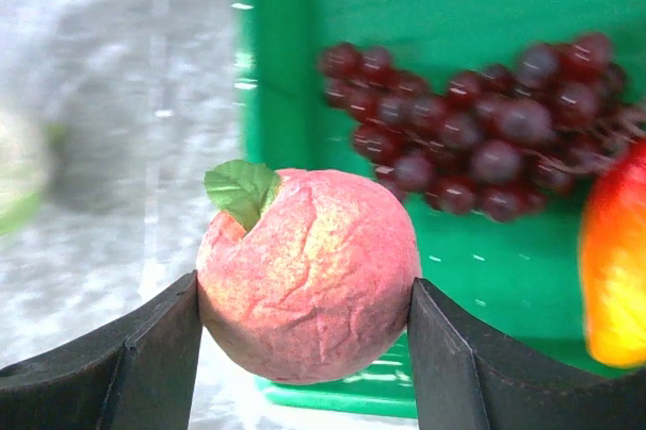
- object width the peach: 6 centimetres
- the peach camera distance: 12 centimetres
